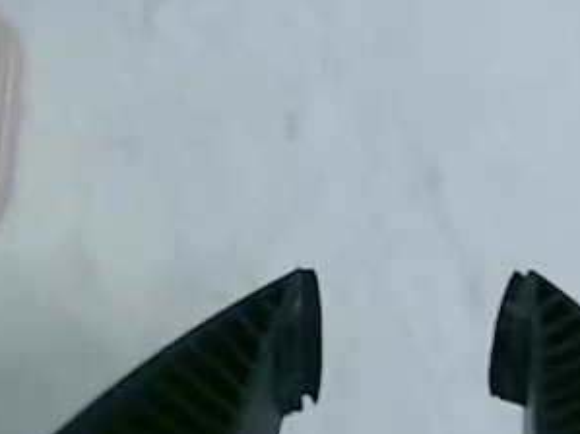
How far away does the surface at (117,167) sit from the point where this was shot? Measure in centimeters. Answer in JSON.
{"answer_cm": 24.3}

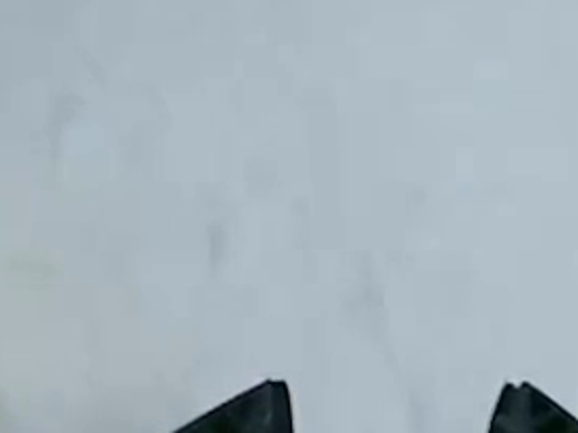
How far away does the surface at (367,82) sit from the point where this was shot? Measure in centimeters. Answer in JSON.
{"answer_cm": 26.9}

